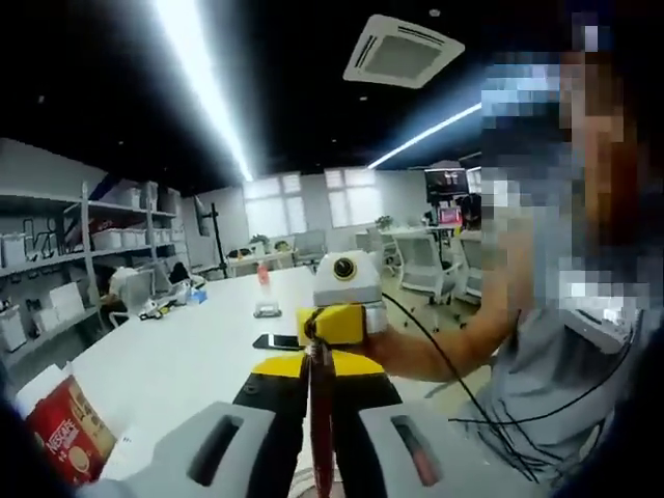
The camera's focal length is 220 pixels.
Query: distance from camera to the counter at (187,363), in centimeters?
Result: The camera is 48.7 cm from the counter at (187,363).
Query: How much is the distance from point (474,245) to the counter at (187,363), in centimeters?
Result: Around 178.2 cm, point to point.
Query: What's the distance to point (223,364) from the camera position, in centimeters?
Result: About 49.5 cm.
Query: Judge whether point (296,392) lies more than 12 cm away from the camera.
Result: No
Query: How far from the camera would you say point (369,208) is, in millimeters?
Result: Maybe 5183 mm.
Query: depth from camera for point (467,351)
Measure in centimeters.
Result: 26.6 cm or so.
